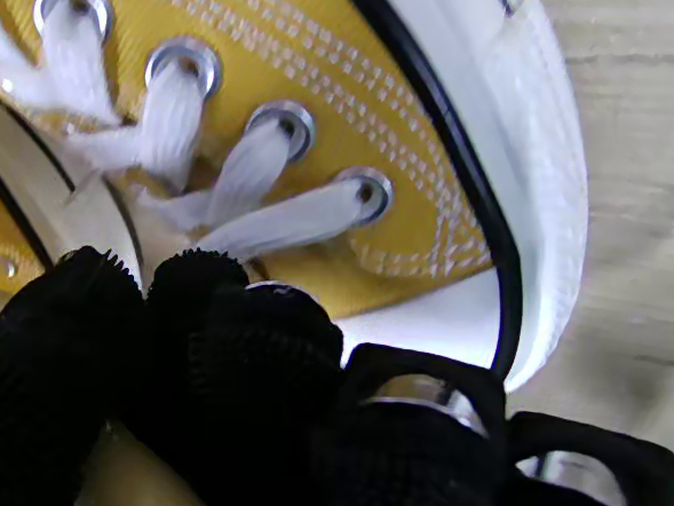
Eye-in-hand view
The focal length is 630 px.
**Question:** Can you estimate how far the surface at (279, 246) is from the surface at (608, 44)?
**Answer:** Around 2.7 in.

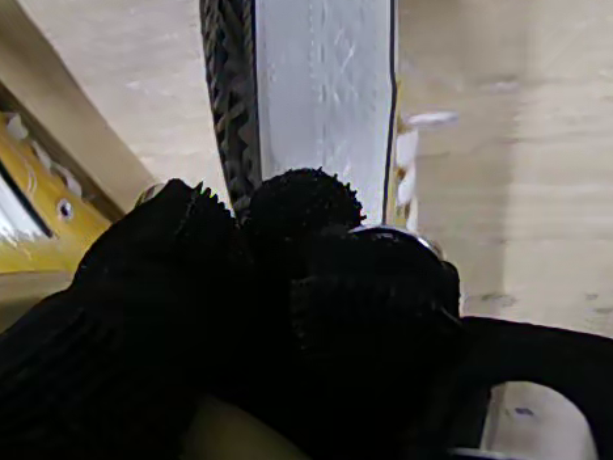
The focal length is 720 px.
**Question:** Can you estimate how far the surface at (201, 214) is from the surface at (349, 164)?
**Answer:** Around 2.8 in.

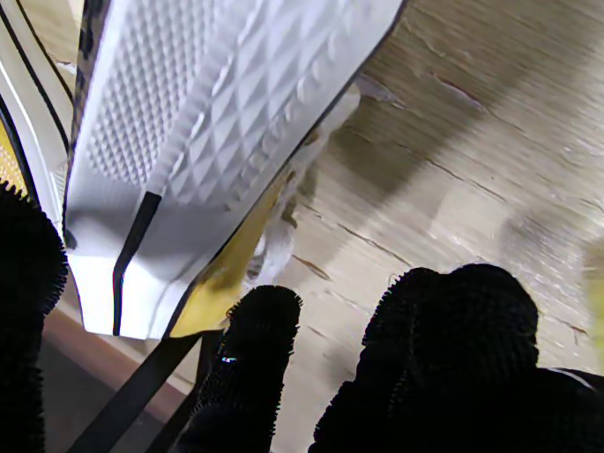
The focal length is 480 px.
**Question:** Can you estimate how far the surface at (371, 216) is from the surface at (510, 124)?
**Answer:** Around 2.2 in.

